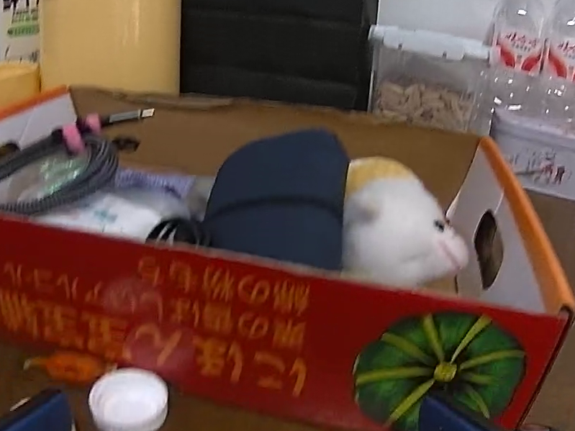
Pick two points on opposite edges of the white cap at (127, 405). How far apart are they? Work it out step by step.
Actual span ≈ 3.0 cm
Edge pixels: (88, 405), (167, 405)
Span in pixels = 167 - 88 = 79 px
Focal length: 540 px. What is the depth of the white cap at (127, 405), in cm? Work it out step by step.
Depth = focal length × actual span / span in pixels = 540 × 3.0 / 79 = 20.5 cm
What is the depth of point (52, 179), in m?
0.296
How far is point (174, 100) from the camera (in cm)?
38.7
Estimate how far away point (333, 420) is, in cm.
19.6
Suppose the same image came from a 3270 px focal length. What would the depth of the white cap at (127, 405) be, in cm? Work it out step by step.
Depth = focal length × actual span / span in pixels = 3270 × 3.0 / 79 = 124.2 cm
